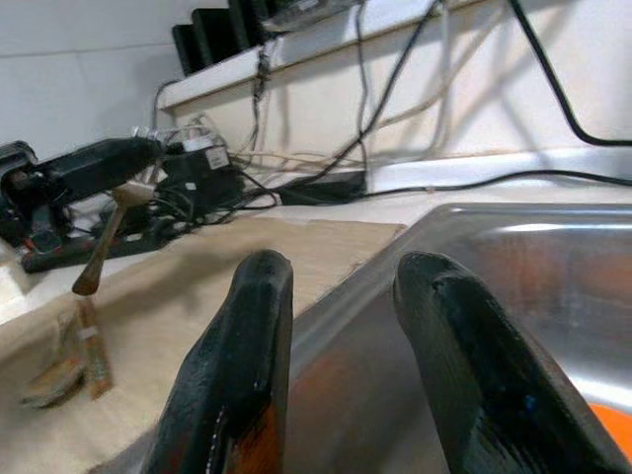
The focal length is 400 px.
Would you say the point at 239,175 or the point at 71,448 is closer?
the point at 71,448

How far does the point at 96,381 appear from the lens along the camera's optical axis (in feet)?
0.90

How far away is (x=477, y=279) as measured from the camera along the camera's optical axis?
0.256 ft

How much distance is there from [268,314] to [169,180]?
0.70 m

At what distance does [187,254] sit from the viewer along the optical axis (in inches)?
20.45

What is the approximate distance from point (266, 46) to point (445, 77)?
269 millimetres

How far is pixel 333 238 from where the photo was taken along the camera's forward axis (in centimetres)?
44.0

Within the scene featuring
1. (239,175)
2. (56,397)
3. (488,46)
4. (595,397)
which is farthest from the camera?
(239,175)

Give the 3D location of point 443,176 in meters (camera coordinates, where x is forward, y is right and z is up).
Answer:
(0.500, 0.164, 0.068)

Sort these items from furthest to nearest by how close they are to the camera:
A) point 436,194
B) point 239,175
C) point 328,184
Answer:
point 239,175 > point 328,184 > point 436,194

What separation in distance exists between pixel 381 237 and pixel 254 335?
13.98 inches

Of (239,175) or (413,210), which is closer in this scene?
(413,210)

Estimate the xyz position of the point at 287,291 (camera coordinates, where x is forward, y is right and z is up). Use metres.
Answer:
(0.084, -0.005, -0.013)

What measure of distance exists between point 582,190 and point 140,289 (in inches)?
18.42

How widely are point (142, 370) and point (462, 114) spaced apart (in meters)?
0.42

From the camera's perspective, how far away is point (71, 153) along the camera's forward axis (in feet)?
0.85

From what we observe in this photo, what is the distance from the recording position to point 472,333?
0.216ft

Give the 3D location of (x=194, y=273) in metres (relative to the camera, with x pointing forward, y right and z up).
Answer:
(0.446, -0.133, -0.048)

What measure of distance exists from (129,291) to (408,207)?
328mm

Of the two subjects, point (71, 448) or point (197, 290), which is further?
point (197, 290)

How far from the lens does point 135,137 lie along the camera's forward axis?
0.28 m

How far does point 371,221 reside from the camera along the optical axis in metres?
0.46

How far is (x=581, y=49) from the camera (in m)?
0.37
